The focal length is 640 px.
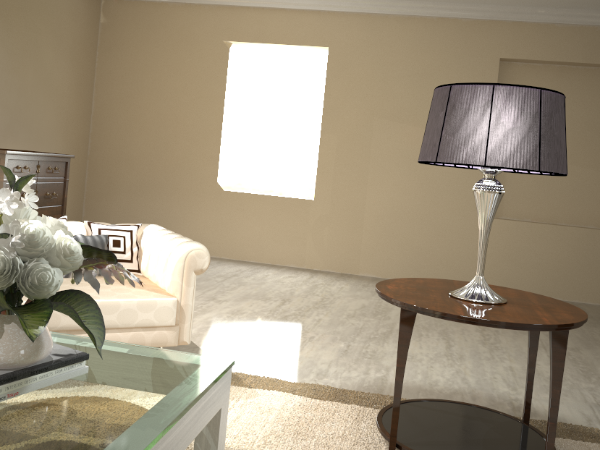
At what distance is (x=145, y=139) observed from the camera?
230 inches

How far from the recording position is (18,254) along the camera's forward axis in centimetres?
145

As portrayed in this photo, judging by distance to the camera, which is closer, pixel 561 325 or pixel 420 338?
pixel 561 325

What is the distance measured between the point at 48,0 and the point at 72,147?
1.29m

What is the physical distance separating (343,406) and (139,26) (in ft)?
14.7

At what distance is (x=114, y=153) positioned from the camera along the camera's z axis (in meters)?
5.91

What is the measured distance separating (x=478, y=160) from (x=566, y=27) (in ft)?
12.7

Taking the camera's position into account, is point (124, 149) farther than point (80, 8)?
Yes

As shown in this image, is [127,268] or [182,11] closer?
[127,268]

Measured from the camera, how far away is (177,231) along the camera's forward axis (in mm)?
5852

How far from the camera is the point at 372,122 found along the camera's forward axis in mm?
5461

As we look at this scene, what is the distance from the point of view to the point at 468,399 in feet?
8.78

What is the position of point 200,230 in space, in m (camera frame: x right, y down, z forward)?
(-0.90, 0.05, 5.81)

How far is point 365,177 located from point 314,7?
154 centimetres

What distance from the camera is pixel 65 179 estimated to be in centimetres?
481

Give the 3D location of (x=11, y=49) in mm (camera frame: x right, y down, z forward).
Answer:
(-2132, -1298, 4677)

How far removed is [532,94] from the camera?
1883 mm

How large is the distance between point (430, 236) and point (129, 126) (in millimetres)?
2885

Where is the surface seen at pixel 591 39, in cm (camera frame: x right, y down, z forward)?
(236, -150, 509)

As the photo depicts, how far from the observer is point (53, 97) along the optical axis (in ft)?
17.3

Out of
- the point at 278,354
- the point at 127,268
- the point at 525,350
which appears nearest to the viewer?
the point at 127,268

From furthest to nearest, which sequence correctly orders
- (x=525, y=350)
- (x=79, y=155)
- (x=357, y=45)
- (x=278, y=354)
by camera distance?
(x=79, y=155) → (x=357, y=45) → (x=525, y=350) → (x=278, y=354)

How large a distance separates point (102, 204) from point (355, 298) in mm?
2736
